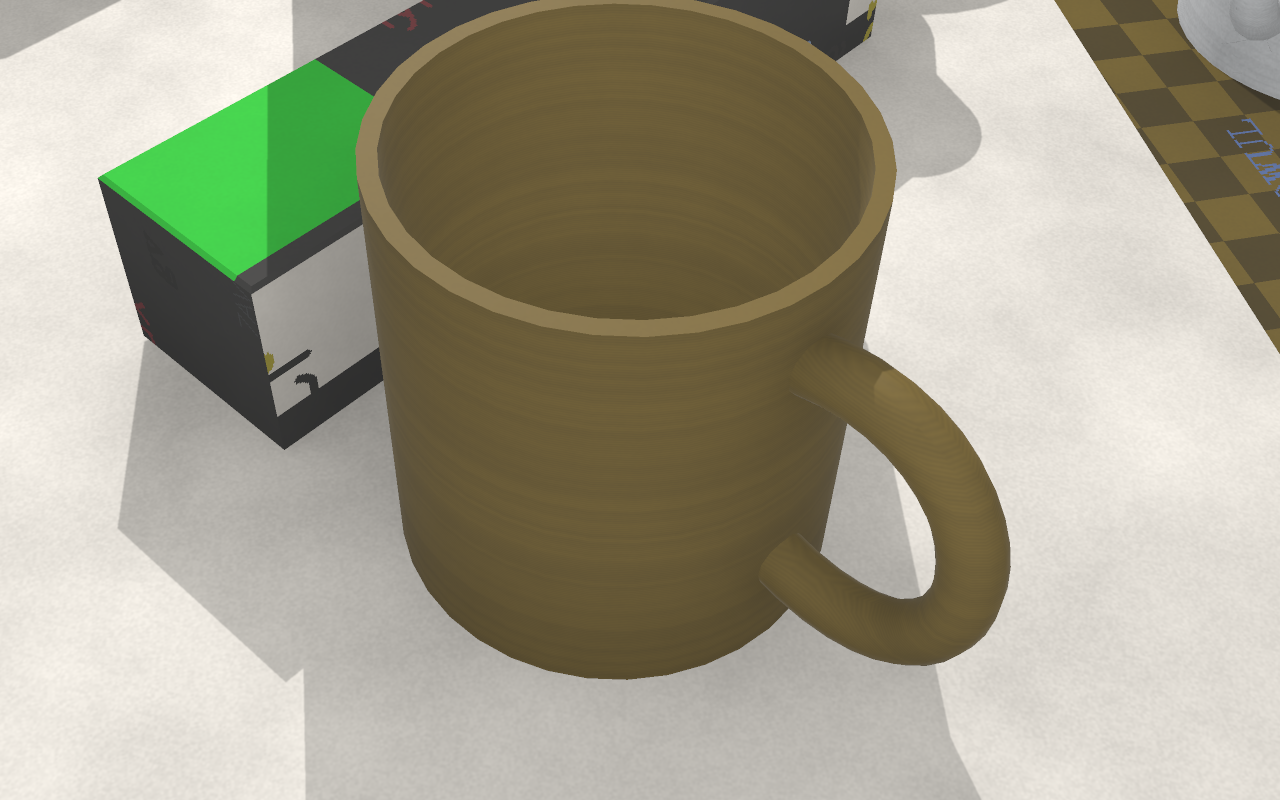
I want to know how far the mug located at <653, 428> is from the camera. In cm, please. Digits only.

20.5

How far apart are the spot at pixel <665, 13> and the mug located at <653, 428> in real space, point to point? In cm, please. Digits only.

7.4

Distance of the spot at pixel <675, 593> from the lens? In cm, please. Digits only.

23.5

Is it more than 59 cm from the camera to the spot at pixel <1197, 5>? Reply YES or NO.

NO.

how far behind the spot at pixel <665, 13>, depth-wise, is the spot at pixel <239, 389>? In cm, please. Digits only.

3.8

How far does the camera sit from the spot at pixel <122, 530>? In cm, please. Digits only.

26.8

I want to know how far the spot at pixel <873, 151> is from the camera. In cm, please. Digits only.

21.8

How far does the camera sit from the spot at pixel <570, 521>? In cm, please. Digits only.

22.1

